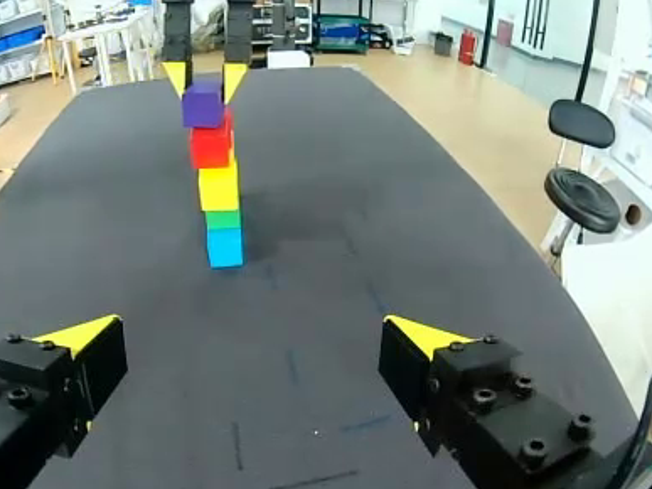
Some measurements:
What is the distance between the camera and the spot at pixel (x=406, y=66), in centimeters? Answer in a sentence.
It's 360 centimeters away.
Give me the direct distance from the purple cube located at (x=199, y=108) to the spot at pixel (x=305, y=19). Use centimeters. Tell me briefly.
393 centimeters or so.
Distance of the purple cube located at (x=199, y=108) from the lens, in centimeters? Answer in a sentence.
It's 24 centimeters away.
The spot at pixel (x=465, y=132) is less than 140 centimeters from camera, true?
No
